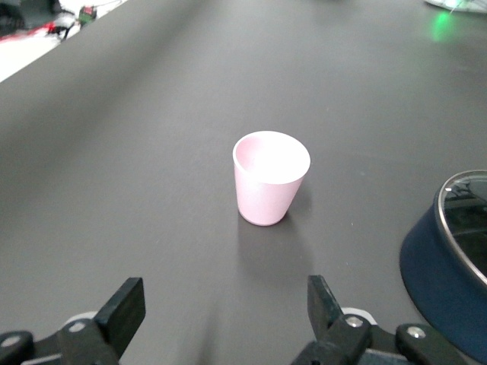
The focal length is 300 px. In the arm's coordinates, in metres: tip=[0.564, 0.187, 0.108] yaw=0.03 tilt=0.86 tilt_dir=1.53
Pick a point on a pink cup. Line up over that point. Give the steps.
Pink cup: at (271, 161)
Spot straight below the gripper: (225, 351)
Error right in the image ≈ 0.044 m
Error up in the image ≈ 0.177 m
Image right, in the arm's axes = (cos(yaw), sin(yaw)) = (cos(0.03), sin(0.03)) = (1.000, 0.030)
Image up, in the arm's axes = (-sin(yaw), cos(yaw)) = (-0.030, 1.000)
Move = error right × image right + error up × image up = 0.044 × (1.000, 0.030) + 0.177 × (-0.030, 1.000) = (0.039, 0.178) m
Target = tip + move = (0.564, 0.187) + (0.039, 0.178) = (0.603, 0.365) m
Distance to move = √(0.039² + 0.178²) = 0.182 m
Lined up before the move (within 0.02 m)? 0.182 ≥ 0.02, so no
